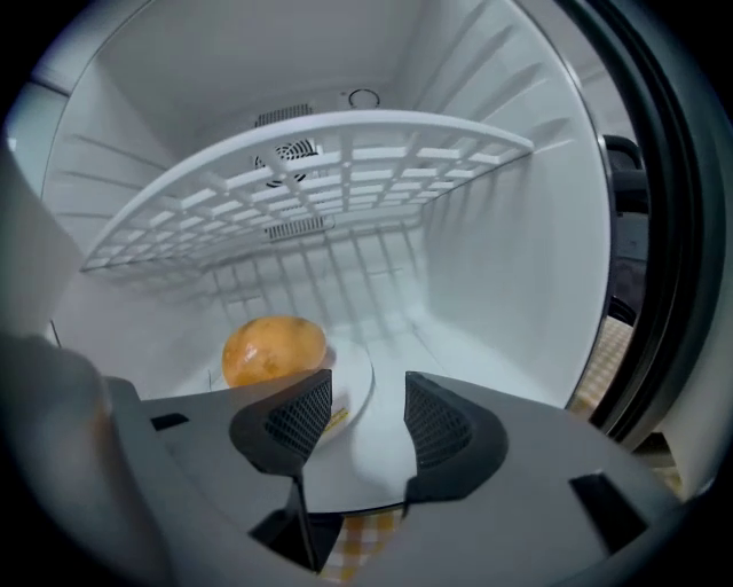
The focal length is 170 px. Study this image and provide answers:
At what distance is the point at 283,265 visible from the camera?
0.750 ft

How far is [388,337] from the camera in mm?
223

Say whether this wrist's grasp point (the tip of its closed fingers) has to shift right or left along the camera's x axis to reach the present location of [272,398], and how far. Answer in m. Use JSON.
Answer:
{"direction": "left", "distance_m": 0.037}

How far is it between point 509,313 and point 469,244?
0.238 feet

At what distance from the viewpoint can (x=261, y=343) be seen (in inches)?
4.72

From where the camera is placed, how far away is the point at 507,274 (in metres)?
0.113

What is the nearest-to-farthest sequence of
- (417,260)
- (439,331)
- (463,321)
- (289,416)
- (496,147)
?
(289,416) → (496,147) → (463,321) → (439,331) → (417,260)

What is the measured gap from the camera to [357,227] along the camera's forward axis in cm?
23.0

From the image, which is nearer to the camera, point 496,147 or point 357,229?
point 496,147

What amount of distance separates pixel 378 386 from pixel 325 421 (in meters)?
0.060

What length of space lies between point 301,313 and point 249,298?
0.276 ft

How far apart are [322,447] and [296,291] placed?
19.3 cm

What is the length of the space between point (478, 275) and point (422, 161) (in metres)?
0.113

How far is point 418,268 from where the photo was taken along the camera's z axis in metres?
0.250

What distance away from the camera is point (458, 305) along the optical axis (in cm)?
18.6

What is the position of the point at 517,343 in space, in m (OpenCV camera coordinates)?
(0.120, 0.043, 0.110)

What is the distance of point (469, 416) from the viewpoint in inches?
2.08

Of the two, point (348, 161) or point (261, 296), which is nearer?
point (348, 161)

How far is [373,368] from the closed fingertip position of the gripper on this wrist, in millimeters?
73

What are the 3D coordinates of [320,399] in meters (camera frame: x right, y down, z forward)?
(-0.030, 0.069, 0.095)

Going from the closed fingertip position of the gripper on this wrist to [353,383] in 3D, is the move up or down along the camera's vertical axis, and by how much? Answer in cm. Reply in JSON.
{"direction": "down", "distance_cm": 3.7}

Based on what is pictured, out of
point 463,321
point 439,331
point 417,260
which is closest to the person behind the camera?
point 463,321

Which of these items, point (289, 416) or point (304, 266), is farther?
point (304, 266)

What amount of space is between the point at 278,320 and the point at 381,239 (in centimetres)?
16.8

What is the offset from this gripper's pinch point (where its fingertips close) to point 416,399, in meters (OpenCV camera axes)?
(0.036, 0.014, -0.014)

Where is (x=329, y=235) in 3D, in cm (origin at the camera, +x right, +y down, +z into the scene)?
(-5.3, -7.4, 22.9)

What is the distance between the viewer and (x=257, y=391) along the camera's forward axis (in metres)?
0.070
